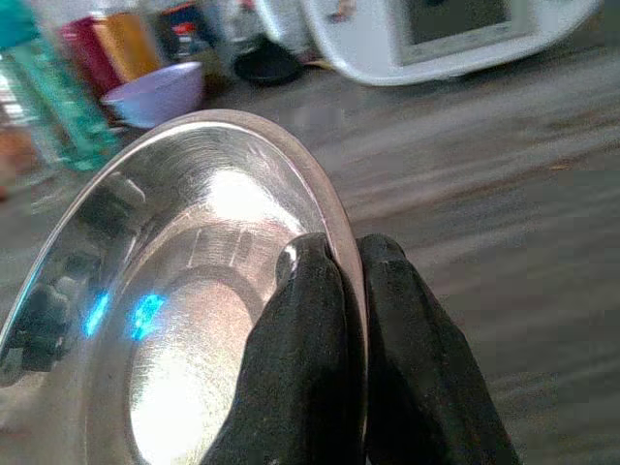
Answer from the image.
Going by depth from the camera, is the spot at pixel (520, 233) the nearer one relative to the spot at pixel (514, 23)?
Yes.
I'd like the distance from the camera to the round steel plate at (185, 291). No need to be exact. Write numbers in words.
Sixteen centimetres.
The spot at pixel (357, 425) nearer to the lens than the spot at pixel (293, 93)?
Yes.
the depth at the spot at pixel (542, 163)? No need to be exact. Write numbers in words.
Twenty-two centimetres.
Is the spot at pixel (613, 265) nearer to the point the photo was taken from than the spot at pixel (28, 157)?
Yes.
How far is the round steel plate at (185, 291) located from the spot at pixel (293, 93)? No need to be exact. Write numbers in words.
Thirty-eight centimetres.
